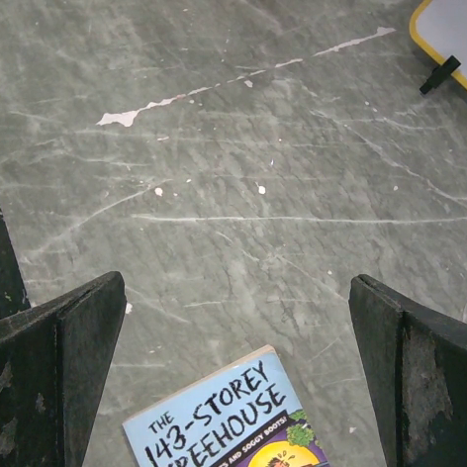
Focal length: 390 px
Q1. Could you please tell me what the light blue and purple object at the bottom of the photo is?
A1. It is a book titled "The 143-Storey Treehouse".

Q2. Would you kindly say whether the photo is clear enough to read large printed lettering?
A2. Yes, the image is a little soft, but large lettering is still readable.

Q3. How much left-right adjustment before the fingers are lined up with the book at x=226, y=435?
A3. 0.017 m to the left.

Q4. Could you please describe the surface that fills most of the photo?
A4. A grey, marble-patterned surface

